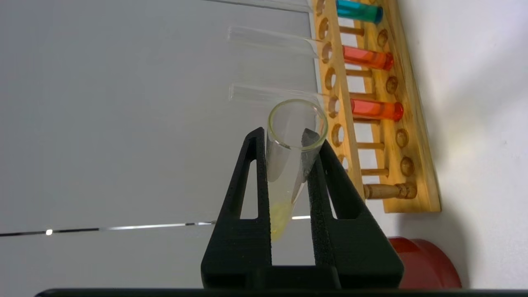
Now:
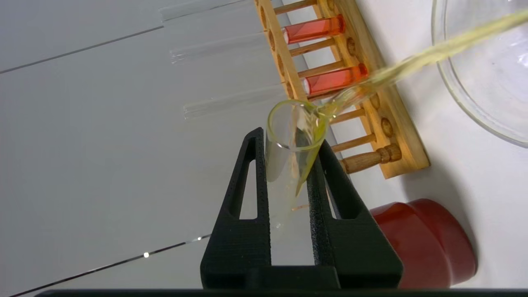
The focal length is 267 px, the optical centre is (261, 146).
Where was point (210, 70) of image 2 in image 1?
[224, 59]
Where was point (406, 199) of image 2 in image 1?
[395, 236]
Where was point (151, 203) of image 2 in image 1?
[121, 175]
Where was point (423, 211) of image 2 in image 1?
[426, 249]
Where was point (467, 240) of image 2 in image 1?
[460, 285]
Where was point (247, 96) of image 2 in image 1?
[254, 96]
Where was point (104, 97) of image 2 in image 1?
[100, 44]
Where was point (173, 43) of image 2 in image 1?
[194, 18]
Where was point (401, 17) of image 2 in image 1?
[459, 76]
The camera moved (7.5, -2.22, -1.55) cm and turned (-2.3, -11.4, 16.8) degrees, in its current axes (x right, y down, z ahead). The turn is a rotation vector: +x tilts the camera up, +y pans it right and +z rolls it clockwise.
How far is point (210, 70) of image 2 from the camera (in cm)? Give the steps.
Same point in image 1: (224, 59)
Lens distortion: small
Without the rotation = (224, 59) rotated by (2.3, 11.4, -16.8) degrees = (251, 55)
Shift in x = 251 − 210 = 41 px
Pixels from centre = 251 − 261 = -10 px
Depth = (focal length × move right − pixels from centre × move ahead) ÷ shift = (267 × 7.5 − (-10) × (-1.55)) ÷ 41 = (2002.5 − 15.5) ÷ 41 = 1987 ÷ 41 = 48.5 cm
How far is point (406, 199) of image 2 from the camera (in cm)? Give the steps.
Same point in image 1: (395, 236)
Lens distortion: small
Without the rotation = (395, 236) rotated by (2.3, 11.4, -16.8) degrees = (490, 180)
Shift in x = 490 − 406 = 84 px
Pixels from centre = 490 − 261 = 229 px
Depth = (focal length × move right − pixels from centre × move ahead) ÷ shift = (267 × 7.5 − 229 × (-1.55)) ÷ 84 = (2002.5 − (-354.95)) ÷ 84 = 2357.45 ÷ 84 = 28.1 cm
